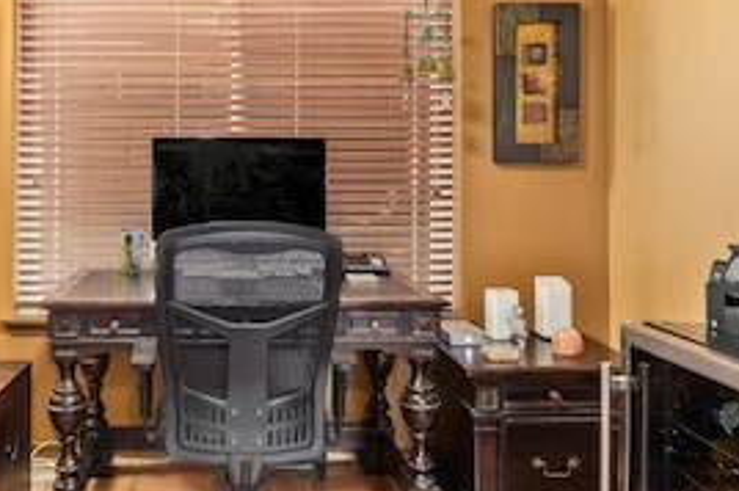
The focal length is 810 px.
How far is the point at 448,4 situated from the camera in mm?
3406

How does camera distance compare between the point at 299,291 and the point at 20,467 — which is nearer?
the point at 299,291

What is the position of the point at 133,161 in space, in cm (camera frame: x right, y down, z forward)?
(-99, -35, 323)

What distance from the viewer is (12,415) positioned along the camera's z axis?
2740mm

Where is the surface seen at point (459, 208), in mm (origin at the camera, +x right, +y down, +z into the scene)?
(350, -170, 3495)

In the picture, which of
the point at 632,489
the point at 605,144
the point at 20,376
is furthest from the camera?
the point at 605,144

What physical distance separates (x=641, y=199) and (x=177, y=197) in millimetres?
1773

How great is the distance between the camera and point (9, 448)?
2722 millimetres

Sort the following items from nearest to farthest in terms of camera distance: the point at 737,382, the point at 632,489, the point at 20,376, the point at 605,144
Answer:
the point at 737,382
the point at 632,489
the point at 20,376
the point at 605,144

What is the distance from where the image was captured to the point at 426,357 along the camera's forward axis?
2.82m

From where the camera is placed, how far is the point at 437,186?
139 inches

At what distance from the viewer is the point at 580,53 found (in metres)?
3.43

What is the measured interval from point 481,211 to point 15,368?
1.96 meters

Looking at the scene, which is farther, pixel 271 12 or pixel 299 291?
pixel 271 12

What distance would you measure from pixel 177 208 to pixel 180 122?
1.53 ft

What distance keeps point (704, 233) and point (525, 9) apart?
112 centimetres

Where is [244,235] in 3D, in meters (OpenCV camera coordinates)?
(-0.35, -0.03, 2.20)

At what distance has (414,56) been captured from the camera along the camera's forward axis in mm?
3398

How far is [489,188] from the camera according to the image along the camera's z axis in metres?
3.49

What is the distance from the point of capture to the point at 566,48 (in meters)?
3.41

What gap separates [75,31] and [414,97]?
4.76 feet

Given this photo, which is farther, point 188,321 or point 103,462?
point 103,462

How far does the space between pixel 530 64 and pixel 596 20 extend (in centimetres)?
34
